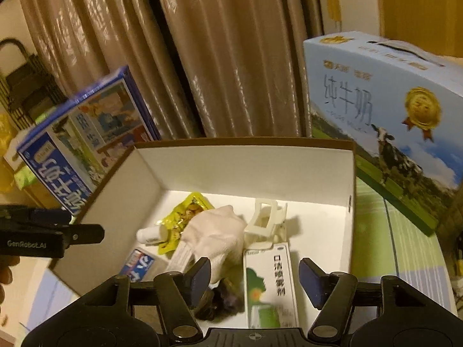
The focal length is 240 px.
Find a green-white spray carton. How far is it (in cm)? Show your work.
Position in the image: (271, 290)
Edges: (245, 290), (293, 284)
Apparent size = √((293 - 245)² + (290 - 284)²) = 48 px
Real size ≈ 5.4 cm
Depth = focal length × real size / apparent size = 240 × 5.4 / 48 = 27.0 cm
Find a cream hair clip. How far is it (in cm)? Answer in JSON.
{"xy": [267, 220], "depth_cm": 32.4}
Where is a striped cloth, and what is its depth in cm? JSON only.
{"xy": [399, 240], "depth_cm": 28.2}
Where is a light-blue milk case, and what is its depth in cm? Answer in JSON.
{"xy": [399, 112], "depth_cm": 22.3}
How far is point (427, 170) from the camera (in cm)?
22.6
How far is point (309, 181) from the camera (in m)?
0.313
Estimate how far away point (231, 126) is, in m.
1.458
